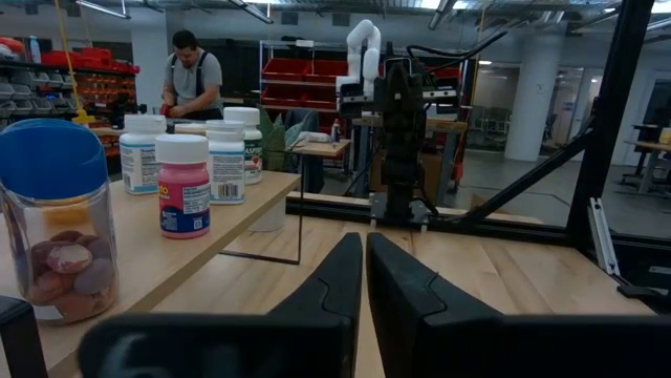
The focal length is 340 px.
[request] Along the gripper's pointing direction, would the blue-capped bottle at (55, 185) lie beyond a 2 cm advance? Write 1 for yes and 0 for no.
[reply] 1
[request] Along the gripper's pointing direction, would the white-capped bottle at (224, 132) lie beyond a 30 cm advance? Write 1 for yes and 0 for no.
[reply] 0
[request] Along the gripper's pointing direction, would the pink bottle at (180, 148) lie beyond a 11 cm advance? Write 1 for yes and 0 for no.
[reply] 1
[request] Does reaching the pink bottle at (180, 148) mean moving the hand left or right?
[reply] left
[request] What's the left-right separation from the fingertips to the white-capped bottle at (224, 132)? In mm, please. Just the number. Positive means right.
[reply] -124
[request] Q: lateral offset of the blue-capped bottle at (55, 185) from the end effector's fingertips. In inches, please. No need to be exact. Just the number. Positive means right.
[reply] -5
